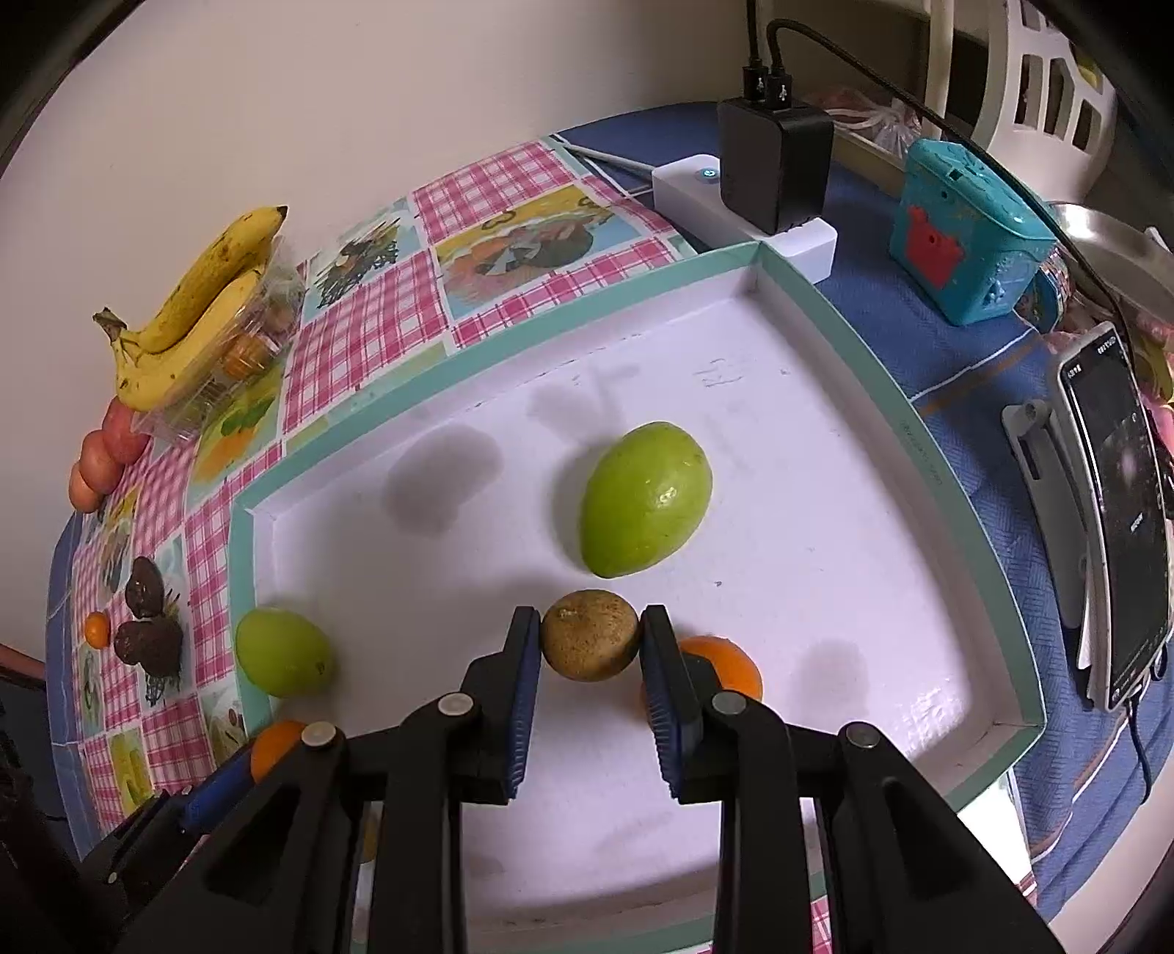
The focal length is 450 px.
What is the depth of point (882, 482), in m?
0.146
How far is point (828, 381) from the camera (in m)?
0.163
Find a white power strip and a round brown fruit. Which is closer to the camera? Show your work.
White power strip: at (687, 194), depth ≈ 20.3 cm
Round brown fruit: at (588, 630), depth ≈ 10.7 cm
Compare the depths: 10.7 < 20.3
Answer: round brown fruit
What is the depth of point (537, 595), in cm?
16.1
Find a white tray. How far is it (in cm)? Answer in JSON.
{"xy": [841, 555], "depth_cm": 14.2}
